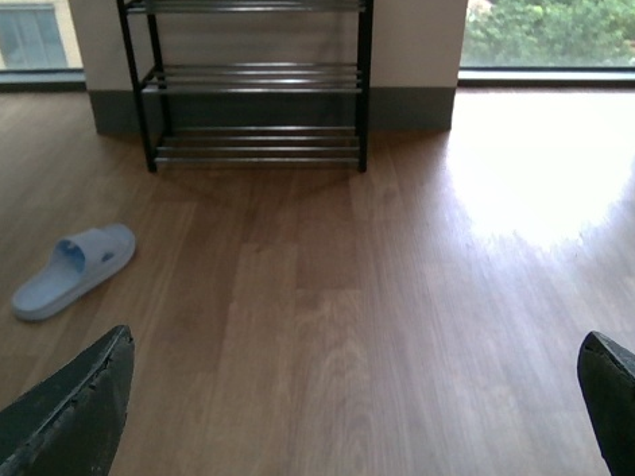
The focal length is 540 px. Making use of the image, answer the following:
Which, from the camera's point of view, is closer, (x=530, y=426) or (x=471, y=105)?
(x=530, y=426)

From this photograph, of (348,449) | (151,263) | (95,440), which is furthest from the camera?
(151,263)

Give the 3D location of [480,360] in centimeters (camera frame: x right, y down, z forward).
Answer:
(23.0, 17.3, 76.2)

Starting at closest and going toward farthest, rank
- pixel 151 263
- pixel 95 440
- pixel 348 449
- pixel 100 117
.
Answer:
1. pixel 95 440
2. pixel 348 449
3. pixel 151 263
4. pixel 100 117

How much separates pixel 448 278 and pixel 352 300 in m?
0.173

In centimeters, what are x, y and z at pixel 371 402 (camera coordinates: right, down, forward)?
(7.0, 21.4, 70.5)

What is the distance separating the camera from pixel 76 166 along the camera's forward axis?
1266 millimetres

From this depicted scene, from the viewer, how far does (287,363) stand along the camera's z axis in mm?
759

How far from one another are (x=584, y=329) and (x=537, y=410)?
18.6cm

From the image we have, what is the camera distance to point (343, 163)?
1.263 m

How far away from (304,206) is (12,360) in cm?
58.4

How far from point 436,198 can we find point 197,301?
1.793 feet

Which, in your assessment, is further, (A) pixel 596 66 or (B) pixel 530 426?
(A) pixel 596 66

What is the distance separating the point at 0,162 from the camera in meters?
1.288

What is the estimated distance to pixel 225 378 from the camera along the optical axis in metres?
0.740

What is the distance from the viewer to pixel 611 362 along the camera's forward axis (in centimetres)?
8.9

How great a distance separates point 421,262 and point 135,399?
514 mm

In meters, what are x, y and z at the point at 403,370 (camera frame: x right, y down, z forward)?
(0.119, 0.183, 0.749)

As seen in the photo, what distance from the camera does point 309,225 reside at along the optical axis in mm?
1047

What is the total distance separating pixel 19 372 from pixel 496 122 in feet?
4.160

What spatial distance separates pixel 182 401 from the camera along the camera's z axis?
0.710m

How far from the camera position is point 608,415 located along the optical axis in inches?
3.53

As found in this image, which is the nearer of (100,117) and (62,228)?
(62,228)
